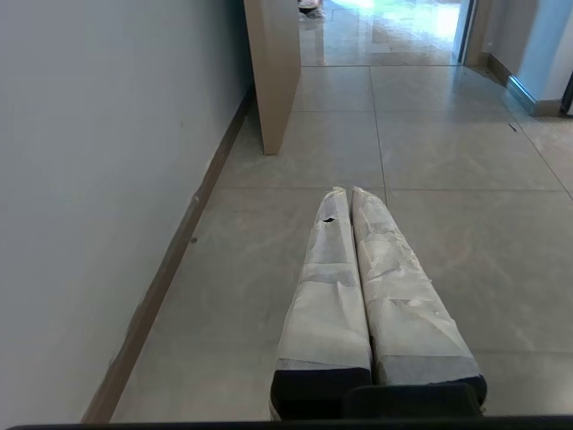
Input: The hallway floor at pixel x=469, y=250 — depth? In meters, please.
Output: 1.06
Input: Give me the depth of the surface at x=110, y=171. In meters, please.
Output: 0.79
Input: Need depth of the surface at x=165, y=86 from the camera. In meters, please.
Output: 1.03
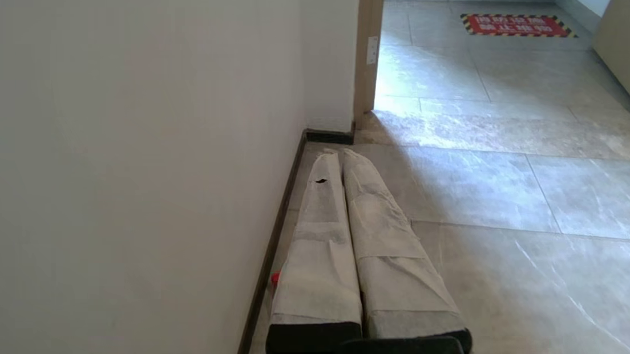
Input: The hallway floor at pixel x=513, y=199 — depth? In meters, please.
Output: 1.13
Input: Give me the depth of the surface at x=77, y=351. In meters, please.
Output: 0.29
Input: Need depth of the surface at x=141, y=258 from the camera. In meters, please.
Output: 0.37
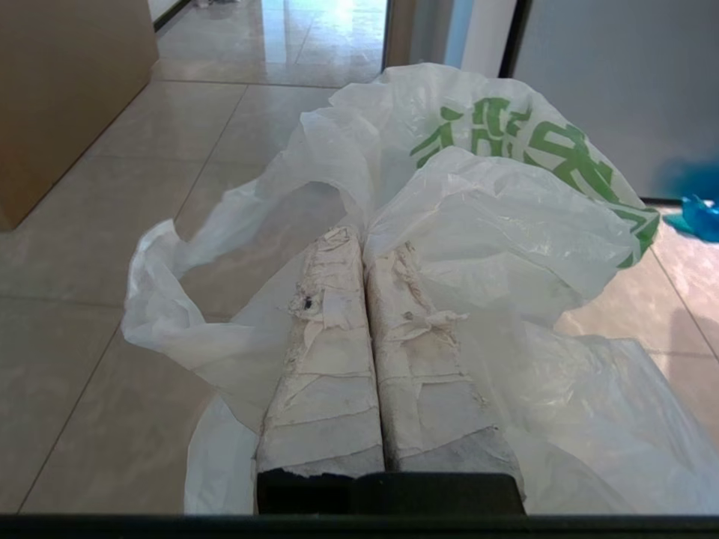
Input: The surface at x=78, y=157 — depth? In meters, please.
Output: 1.42
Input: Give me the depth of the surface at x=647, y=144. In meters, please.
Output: 1.30
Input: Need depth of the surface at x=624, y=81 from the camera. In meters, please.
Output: 1.20
